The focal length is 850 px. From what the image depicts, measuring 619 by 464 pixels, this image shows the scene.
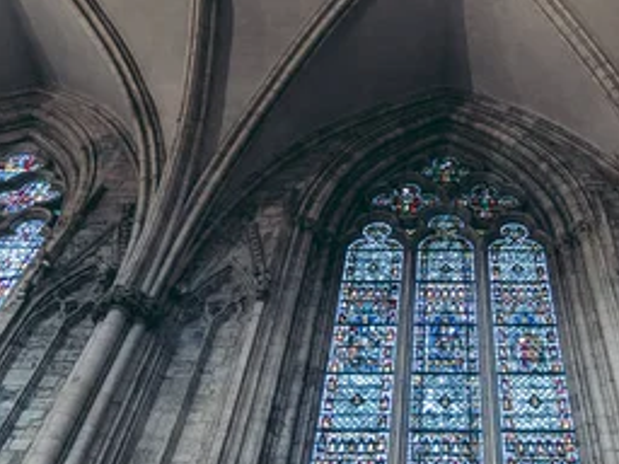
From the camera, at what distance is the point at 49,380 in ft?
28.3

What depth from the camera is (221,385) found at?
8.45 meters

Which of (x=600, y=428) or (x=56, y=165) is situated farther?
(x=56, y=165)

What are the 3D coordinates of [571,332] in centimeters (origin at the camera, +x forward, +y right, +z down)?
(886, 284, 109)

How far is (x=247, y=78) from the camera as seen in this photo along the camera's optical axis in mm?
11960

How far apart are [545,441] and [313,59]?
6411 millimetres

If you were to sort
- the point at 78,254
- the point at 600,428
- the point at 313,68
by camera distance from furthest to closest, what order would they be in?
1. the point at 313,68
2. the point at 78,254
3. the point at 600,428

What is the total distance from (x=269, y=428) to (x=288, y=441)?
0.70ft

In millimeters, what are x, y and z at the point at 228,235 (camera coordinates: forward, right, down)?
(10664, -949, 54)

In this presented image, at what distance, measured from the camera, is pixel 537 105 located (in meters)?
12.0

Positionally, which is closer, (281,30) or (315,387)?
(315,387)

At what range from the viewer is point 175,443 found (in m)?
7.86

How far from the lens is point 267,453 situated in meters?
7.76

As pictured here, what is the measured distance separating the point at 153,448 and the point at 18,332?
7.13 feet

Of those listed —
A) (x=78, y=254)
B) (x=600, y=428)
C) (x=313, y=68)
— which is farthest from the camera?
(x=313, y=68)

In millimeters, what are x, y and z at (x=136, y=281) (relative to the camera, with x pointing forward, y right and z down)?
(9320, -1774, 533)

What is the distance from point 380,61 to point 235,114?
2268 millimetres

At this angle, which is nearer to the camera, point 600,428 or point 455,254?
point 600,428

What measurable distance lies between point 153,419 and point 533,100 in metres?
7.12

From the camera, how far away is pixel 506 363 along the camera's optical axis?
8.70 m

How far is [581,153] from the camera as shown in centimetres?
1135

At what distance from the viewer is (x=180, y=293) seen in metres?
9.65

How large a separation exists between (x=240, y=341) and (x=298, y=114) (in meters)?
4.28
